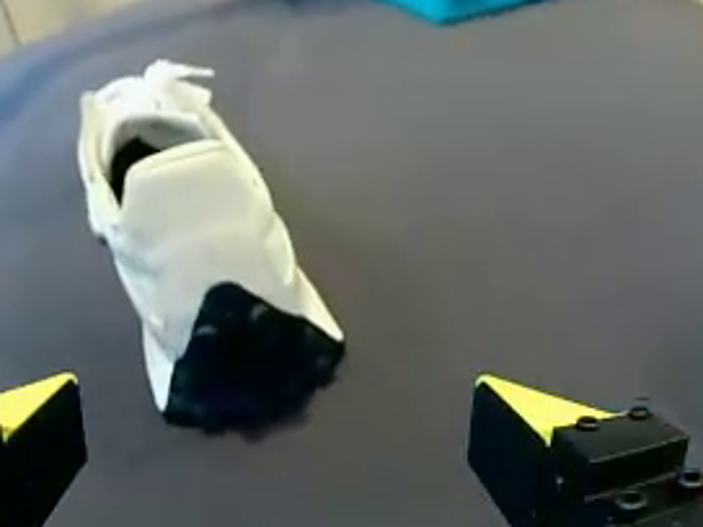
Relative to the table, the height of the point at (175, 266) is 8.9 centimeters.
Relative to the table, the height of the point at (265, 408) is 0.0 centimeters.
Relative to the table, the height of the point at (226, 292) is 7.7 centimeters.
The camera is 20.8 centimeters above the table.
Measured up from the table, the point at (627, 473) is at 12.7 centimeters.
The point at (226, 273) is 8.1 centimeters above the table.
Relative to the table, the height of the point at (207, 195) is 10.8 centimeters.
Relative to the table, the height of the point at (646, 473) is 12.5 centimeters.
